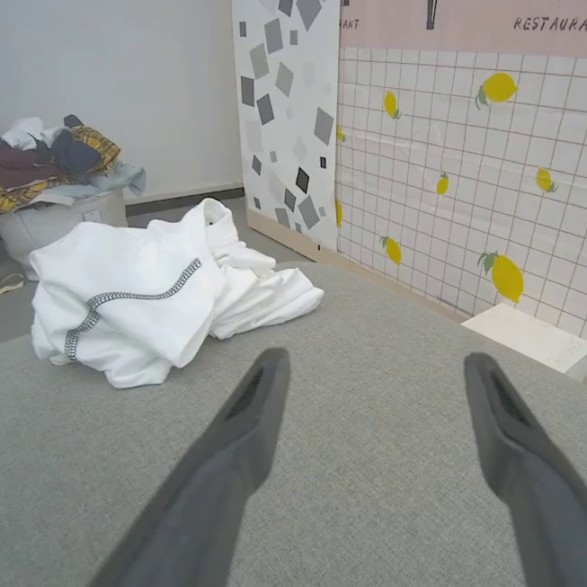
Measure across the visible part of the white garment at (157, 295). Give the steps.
Physical span ≈ 22.6 cm
Endpoints: (34, 319), (295, 269)
Span in pixels = √((295 - 34)² + (319 - 269)²) = 266 px
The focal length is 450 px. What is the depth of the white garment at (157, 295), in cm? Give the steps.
Depth = focal length · physical span / span in pixels = 450 · 22.6 / 266 = 38.2 cm
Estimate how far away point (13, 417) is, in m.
0.33
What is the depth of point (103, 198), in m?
1.31
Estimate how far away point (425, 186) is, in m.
1.06
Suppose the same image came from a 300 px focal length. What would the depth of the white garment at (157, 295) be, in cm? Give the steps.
Depth = focal length · physical span / span in pixels = 300 · 22.6 / 266 = 25.5 cm
